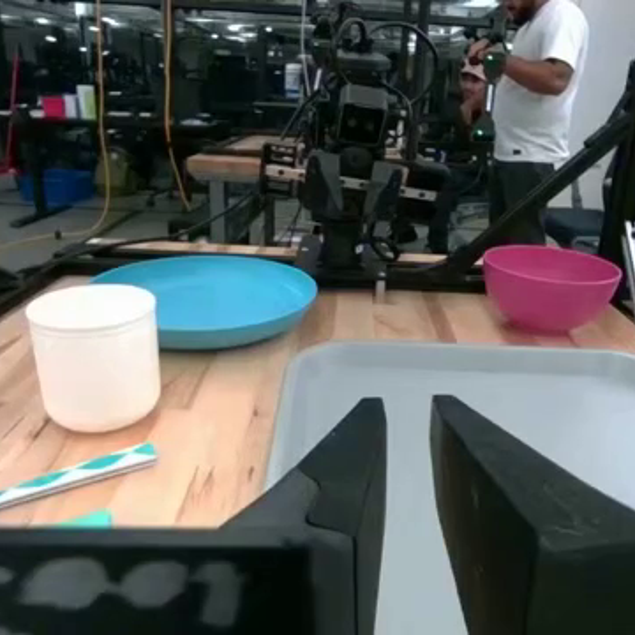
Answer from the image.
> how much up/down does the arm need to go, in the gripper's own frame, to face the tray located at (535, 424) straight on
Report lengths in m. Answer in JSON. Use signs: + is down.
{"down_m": 0.18}
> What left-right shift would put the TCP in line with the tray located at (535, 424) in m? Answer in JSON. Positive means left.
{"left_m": -0.13}
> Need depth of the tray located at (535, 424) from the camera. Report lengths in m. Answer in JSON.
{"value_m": 0.46}
